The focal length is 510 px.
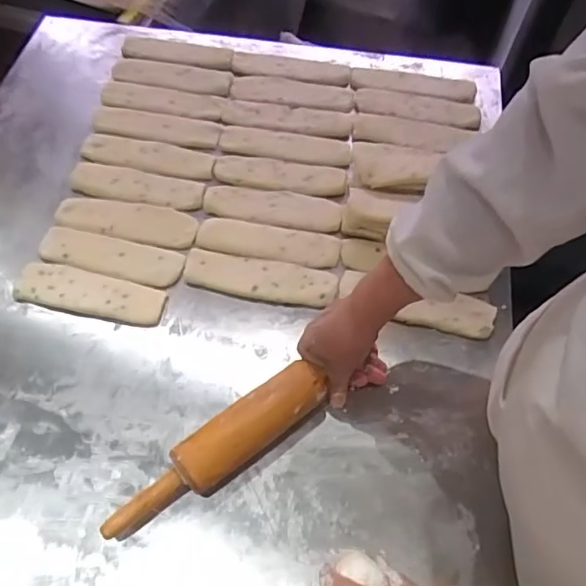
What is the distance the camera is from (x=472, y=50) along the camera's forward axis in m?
1.488

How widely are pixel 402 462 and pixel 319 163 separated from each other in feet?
1.438

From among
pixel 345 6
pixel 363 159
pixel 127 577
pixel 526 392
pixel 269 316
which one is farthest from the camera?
pixel 345 6

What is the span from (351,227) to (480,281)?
271 mm

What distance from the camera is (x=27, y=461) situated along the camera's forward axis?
0.525m

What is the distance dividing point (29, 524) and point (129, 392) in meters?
0.163

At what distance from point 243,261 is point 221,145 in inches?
8.61

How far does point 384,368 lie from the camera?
0.579 metres

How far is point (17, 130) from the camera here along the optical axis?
30.98 inches

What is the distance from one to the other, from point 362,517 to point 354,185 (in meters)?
0.410

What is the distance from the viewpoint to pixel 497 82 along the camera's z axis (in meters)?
0.859

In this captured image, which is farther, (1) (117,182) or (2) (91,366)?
(1) (117,182)

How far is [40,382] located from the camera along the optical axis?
0.570 meters

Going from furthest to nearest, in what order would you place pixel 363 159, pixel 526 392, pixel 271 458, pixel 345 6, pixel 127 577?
pixel 345 6, pixel 363 159, pixel 271 458, pixel 127 577, pixel 526 392

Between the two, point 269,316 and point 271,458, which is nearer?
point 271,458

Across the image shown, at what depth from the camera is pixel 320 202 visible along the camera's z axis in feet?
2.364

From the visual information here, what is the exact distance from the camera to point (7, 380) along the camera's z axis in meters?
0.573

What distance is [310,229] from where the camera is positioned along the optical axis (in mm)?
699

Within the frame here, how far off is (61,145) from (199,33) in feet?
1.055

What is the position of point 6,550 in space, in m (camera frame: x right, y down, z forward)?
(-0.282, 0.253, 0.477)

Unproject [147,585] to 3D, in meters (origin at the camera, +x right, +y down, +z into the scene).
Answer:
(-0.138, 0.276, 0.461)

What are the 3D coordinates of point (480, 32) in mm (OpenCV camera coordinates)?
(503, -700, 1435)

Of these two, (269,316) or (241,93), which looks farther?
(241,93)
